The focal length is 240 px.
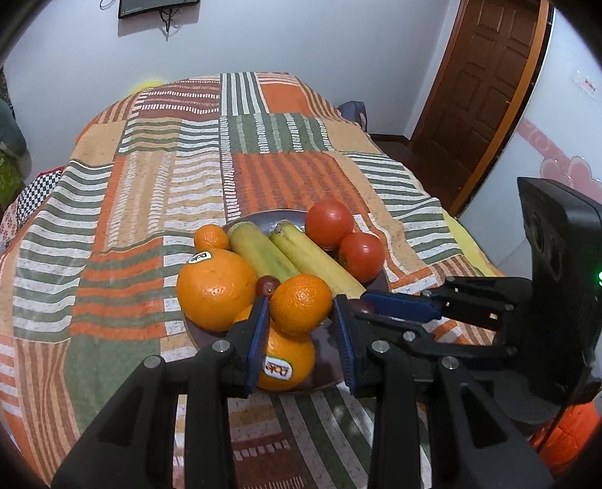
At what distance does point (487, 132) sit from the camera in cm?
121.5

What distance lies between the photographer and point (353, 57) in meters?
1.167

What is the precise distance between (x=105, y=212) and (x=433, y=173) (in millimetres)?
2196

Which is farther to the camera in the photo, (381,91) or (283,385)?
(381,91)

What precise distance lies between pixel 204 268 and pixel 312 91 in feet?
2.063

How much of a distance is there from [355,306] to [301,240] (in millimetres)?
87

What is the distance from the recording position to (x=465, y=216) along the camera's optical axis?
112.1cm

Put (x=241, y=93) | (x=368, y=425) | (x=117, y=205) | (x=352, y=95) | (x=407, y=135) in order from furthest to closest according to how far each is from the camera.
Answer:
(x=407, y=135) → (x=352, y=95) → (x=241, y=93) → (x=117, y=205) → (x=368, y=425)

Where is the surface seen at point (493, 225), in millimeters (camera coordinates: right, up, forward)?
(1021, 96, 937)

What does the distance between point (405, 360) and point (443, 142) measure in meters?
2.158

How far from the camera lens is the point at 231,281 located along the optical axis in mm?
163

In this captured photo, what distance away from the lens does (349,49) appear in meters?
1.106

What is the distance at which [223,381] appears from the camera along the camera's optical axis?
0.066 meters

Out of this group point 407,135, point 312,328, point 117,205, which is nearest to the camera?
point 312,328

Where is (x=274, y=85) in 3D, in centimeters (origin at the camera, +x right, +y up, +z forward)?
(-7.2, 43.1, 52.9)

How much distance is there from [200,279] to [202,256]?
21 millimetres

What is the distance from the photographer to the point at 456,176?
1.600 m

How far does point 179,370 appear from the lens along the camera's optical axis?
0.223 ft

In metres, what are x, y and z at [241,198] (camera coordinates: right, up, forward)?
(-0.077, 0.060, 0.293)

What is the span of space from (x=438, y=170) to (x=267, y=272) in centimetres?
211.3

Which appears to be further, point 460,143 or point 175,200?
point 460,143

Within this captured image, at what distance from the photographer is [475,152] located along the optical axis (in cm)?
136.7

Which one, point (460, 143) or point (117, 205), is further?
point (460, 143)
